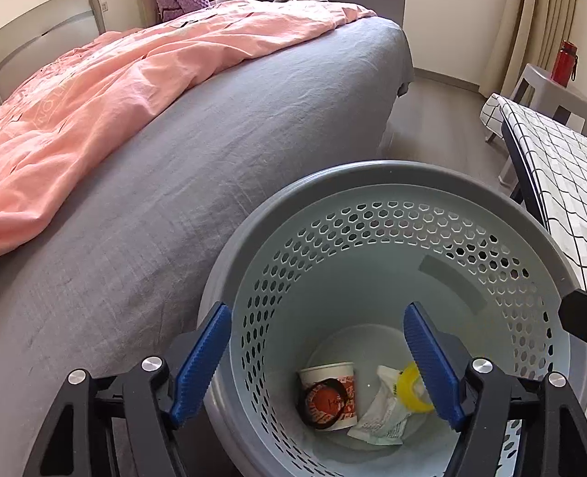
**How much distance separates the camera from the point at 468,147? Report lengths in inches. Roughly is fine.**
~42 inches

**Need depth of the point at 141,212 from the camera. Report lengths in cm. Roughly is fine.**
~18 centimeters

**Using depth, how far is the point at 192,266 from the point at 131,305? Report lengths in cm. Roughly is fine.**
~5 centimeters

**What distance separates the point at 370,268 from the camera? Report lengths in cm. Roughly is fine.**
~30 centimeters

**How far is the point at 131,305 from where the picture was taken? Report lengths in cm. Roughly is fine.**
~15 centimeters

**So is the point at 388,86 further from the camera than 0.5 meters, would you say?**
yes

